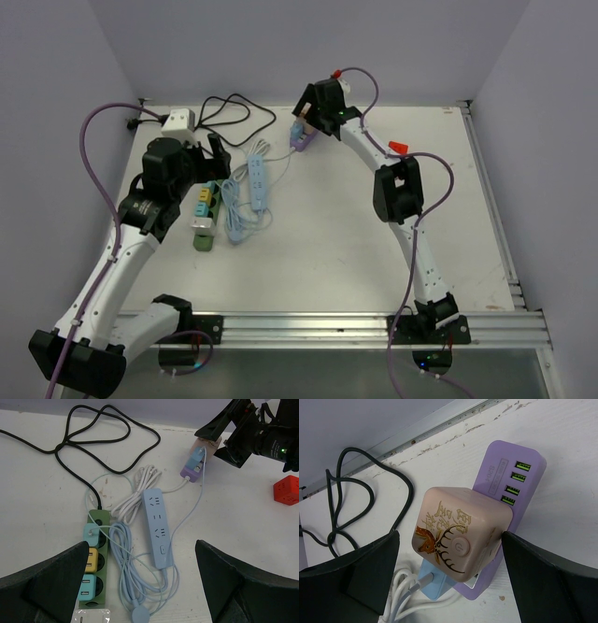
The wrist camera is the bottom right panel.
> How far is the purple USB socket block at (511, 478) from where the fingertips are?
about 72 mm
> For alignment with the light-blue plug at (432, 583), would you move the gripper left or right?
left
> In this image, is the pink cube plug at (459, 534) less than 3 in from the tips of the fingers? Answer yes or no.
yes
